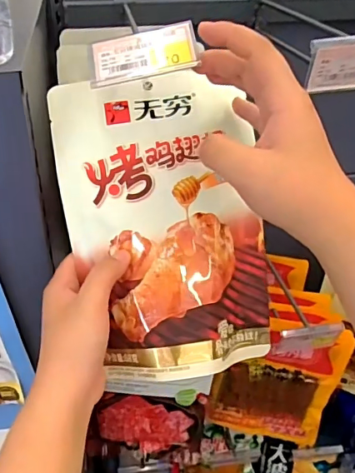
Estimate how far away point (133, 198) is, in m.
0.367
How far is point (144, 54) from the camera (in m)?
0.335
